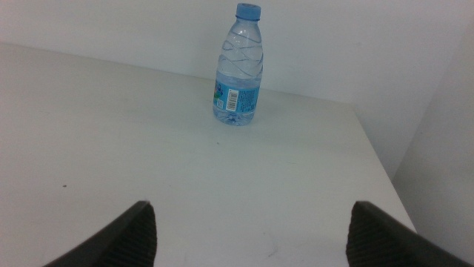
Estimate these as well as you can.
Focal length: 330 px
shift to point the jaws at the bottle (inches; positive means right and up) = [-0.1, 0.4]
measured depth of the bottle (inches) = 17.6
